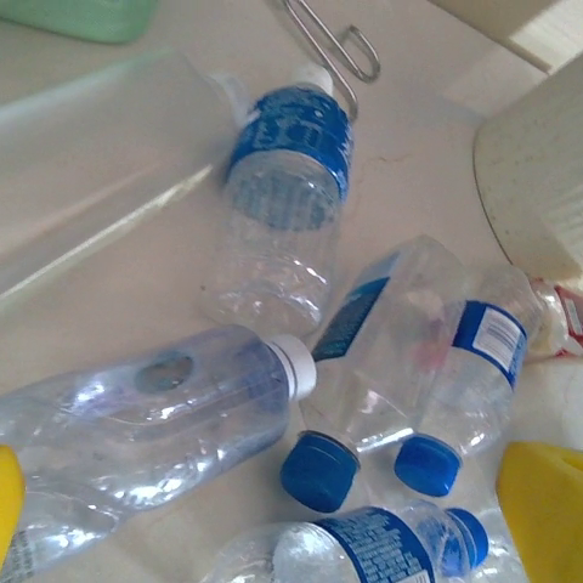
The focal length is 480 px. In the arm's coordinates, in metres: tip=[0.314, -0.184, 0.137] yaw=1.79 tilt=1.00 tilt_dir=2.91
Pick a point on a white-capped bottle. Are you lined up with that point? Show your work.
White-capped bottle: pixel (141, 413)
Where the gripper would land if lowered straight down: (129, 480)
Error right in the image ≈ 0.001 m
Error up in the image ≈ 0.020 m
Image right, in the arm's axes = (cos(yaw), sin(yaw)) = (cos(1.79), sin(1.79)) = (-0.217, 0.976)
Image up, in the arm's axes = (-sin(yaw), cos(yaw)) = (-0.976, -0.217)
Move = error right * image right + error up * image up = 0.001 * (-0.217, 0.976) + 0.020 * (-0.976, -0.217) = (-0.020, -0.003) m
Target = tip + move = (0.314, -0.184) + (-0.020, -0.003) = (0.294, -0.187) m
Distance to move = sqrt((-0.020)^2 + (-0.003)^2) = 0.02022 m
Lined up (within 0.02 m)? 0.02022 >= 0.02, so no
